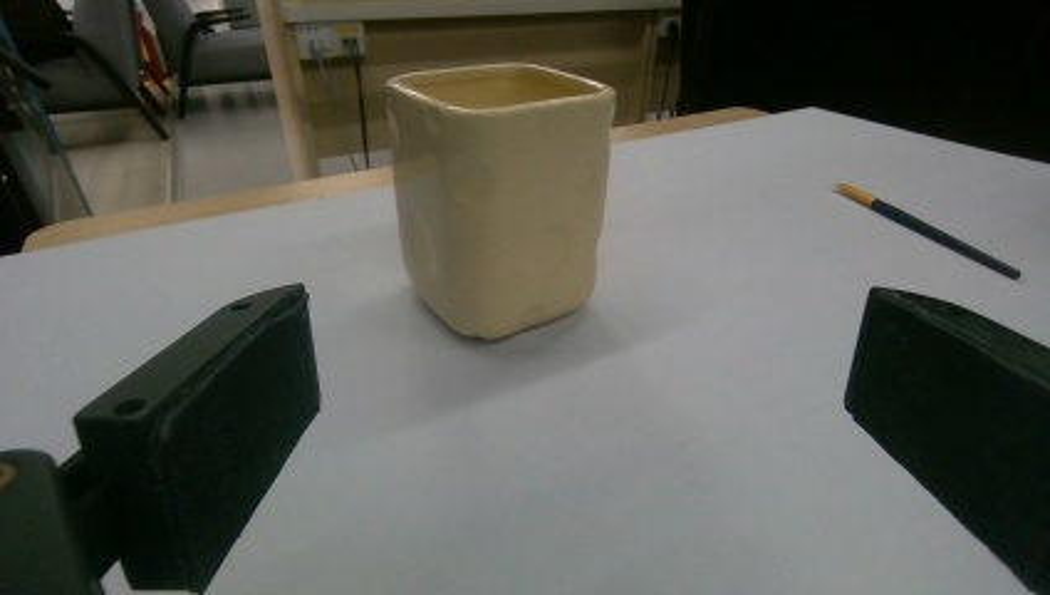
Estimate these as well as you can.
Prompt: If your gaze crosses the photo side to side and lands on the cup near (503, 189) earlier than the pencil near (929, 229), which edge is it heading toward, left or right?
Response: right

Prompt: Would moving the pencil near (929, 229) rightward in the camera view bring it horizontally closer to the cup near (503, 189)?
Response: no

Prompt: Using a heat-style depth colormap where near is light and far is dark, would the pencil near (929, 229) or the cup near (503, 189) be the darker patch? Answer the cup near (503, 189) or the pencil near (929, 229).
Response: the pencil

